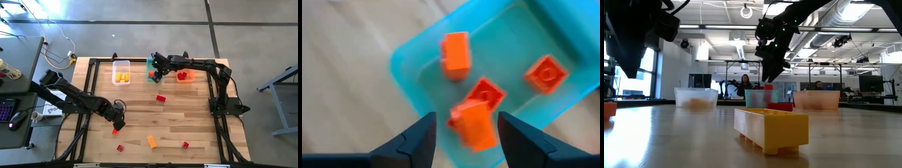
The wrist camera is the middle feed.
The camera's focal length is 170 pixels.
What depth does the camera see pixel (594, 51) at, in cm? About 17.6 centimetres.
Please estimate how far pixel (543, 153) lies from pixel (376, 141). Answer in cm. About 19.3 centimetres.
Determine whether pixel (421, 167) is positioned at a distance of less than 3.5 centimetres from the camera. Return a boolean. False
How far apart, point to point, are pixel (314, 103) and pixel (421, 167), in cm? About 20.6 centimetres.
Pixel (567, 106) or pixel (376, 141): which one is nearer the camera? Pixel (567, 106).
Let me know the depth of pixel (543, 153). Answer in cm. About 6.0 centimetres.
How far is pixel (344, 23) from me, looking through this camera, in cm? About 22.1 centimetres.
